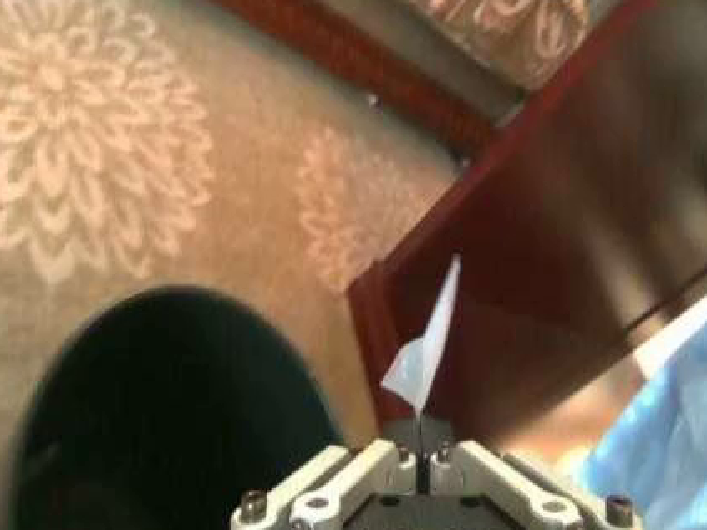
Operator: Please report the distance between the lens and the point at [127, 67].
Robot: Approximately 0.801 meters.
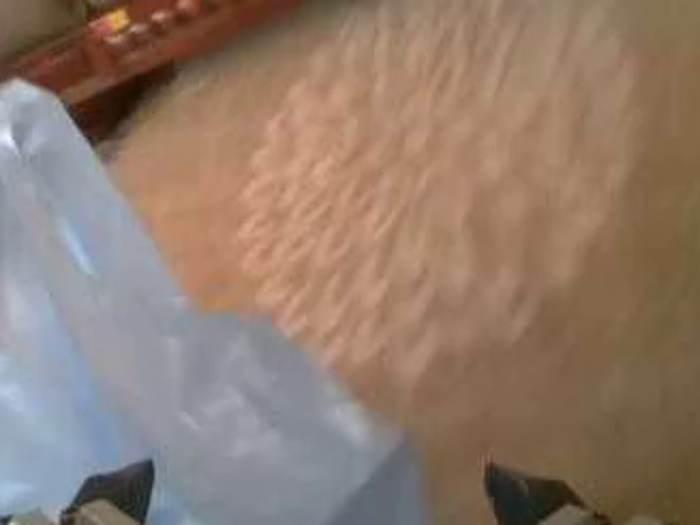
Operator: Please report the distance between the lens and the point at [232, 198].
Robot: Approximately 0.864 meters.
